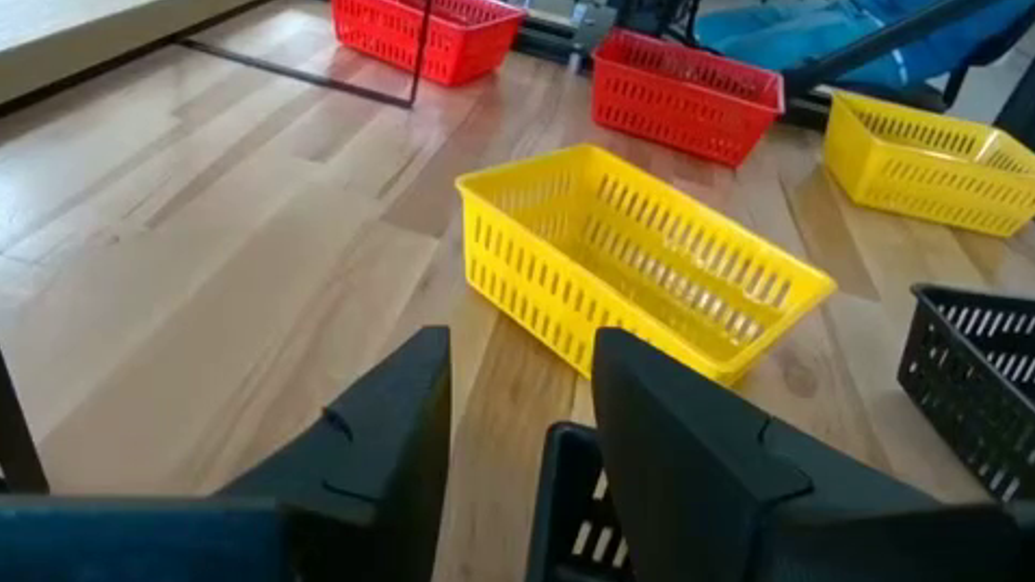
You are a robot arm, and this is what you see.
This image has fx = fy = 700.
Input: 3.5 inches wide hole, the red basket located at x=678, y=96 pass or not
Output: No
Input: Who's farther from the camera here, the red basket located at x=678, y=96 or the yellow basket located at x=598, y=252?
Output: The red basket
